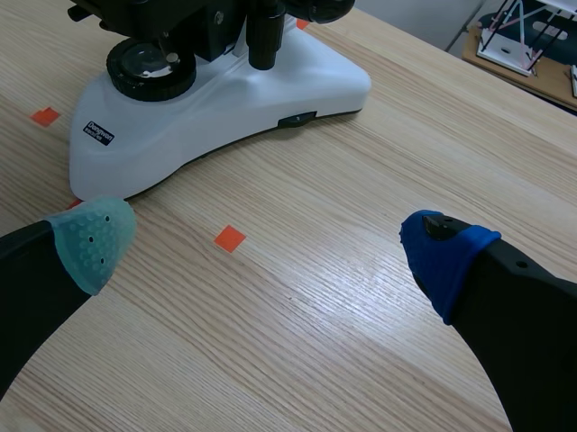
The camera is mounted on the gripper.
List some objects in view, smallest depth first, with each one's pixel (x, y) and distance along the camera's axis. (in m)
- white and black microscope: [191, 79]; 0.268 m
- orange tape square: [230, 238]; 0.297 m
- orange tape square: [46, 117]; 0.327 m
- white wire rack: [519, 57]; 0.971 m

